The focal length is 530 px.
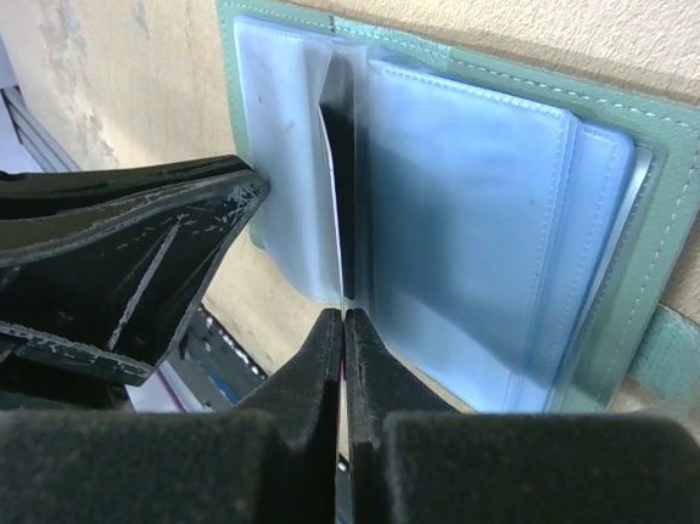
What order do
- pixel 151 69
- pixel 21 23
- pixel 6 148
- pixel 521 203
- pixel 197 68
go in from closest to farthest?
1. pixel 521 203
2. pixel 197 68
3. pixel 151 69
4. pixel 21 23
5. pixel 6 148

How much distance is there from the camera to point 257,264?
26.1 centimetres

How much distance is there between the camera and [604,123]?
0.099 m

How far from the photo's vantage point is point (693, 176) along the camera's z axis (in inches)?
3.46

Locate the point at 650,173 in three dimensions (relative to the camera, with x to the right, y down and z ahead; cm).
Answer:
(5.3, -1.6, 9.3)

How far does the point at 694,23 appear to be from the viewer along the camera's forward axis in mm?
87

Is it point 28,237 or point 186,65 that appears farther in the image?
point 186,65

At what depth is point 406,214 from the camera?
0.147 m

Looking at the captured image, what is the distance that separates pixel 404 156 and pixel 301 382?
0.072m

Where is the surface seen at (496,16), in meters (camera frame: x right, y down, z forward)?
(0.031, -0.053, 0.113)

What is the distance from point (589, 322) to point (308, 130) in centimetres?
9.7

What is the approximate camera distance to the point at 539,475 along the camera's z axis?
1.24 inches

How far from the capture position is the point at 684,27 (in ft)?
0.290

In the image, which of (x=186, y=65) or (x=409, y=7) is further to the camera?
(x=186, y=65)

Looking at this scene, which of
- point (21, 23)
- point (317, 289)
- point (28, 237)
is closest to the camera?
point (28, 237)

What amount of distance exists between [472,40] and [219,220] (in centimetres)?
10.8

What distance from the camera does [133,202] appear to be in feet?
0.548

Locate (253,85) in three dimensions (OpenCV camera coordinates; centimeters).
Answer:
(-3.2, -5.9, 17.7)

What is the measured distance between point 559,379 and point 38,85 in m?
0.499

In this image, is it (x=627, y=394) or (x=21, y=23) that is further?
(x=21, y=23)

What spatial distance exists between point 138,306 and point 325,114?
0.307 feet

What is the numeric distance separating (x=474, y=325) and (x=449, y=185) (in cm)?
3.9

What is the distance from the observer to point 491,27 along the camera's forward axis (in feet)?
0.378
